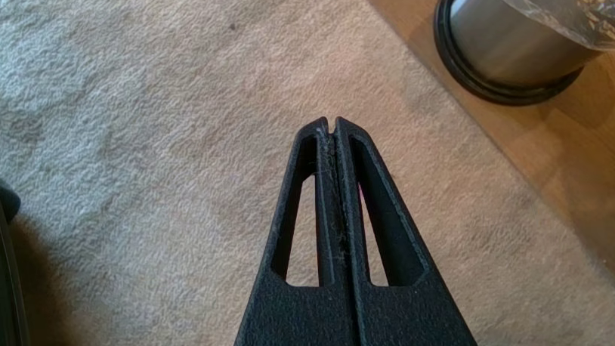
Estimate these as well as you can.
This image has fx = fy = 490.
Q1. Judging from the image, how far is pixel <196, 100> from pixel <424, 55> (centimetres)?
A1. That's roughly 34.4 cm.

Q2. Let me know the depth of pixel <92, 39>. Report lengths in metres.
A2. The camera is 0.711 m from pixel <92, 39>.

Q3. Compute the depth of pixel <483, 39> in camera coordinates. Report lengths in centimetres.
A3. The depth is 65.6 cm.

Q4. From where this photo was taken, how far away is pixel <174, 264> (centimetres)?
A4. About 66.8 cm.

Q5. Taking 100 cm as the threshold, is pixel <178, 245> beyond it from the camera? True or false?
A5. false

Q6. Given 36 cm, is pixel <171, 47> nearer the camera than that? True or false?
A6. false

